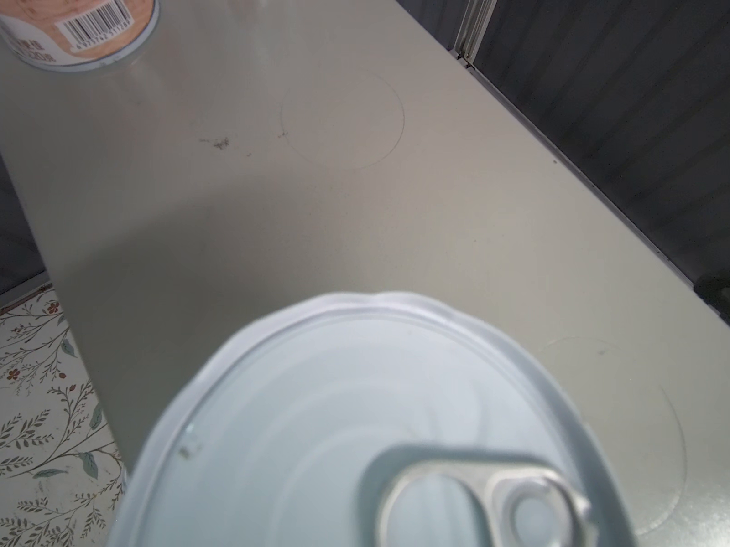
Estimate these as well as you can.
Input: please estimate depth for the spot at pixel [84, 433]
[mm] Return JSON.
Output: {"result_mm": 399}
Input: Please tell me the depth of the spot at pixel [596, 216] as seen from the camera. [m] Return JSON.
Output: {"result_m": 0.141}
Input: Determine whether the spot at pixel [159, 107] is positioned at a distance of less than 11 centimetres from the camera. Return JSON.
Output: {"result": false}
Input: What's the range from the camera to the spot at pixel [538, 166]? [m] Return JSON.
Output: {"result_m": 0.148}
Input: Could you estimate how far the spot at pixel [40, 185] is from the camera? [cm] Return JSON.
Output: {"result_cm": 12.7}
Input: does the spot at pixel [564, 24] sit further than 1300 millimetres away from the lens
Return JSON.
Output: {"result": false}
